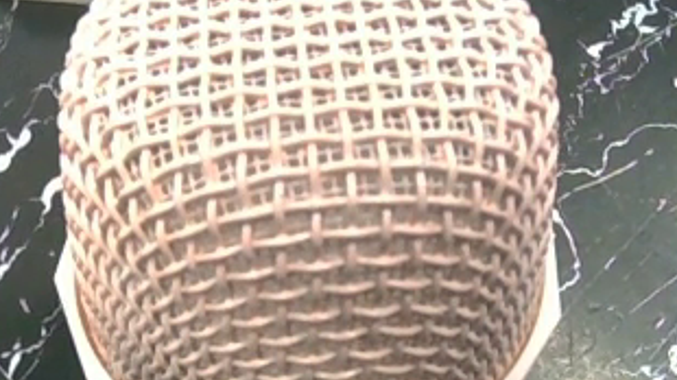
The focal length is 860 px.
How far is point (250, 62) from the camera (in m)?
0.069
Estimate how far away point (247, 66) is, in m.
0.068
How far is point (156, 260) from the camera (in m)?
0.070
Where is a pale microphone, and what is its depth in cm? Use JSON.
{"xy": [309, 108], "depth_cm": 6.7}
